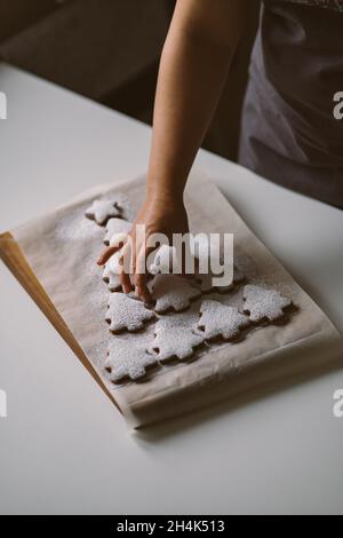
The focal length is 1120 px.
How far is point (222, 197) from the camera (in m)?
1.666
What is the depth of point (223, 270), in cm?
155.3
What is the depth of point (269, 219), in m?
1.659
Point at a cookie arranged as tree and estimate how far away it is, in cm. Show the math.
Location: (127, 314)
Opposite edges: (108, 308), (153, 318)
Span in the image = √((153 - 108)² + (318 - 308)²) = 46 px
True span ≈ 6.3 cm
Distance = focal length × true span / span in the image = 1120 × 6.3 / 46 = 153.4 cm
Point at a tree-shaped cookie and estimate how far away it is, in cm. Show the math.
Location: (221, 321)
Opposite edges: (200, 316), (247, 326)
Span in the image = √((247 - 200)² + (326 - 316)²) = 48 px
True span ≈ 6.3 cm
Distance = focal length × true span / span in the image = 1120 × 6.3 / 48 = 147.0 cm
